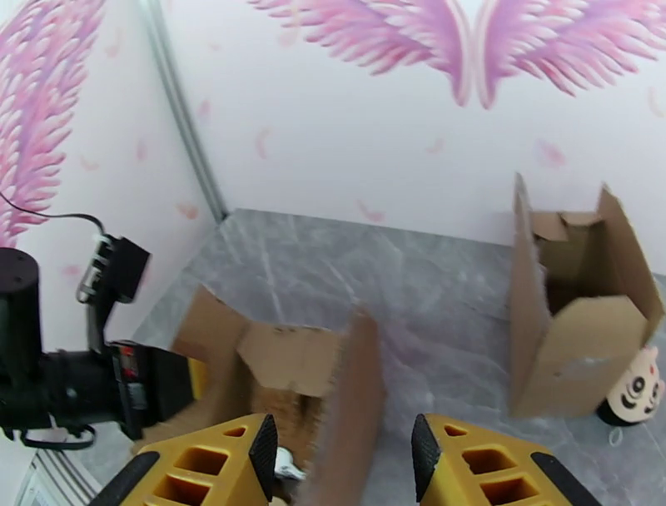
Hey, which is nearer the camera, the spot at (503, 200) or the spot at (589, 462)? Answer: the spot at (589, 462)
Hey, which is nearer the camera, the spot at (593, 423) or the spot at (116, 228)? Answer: the spot at (593, 423)
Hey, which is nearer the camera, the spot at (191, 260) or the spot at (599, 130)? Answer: the spot at (599, 130)
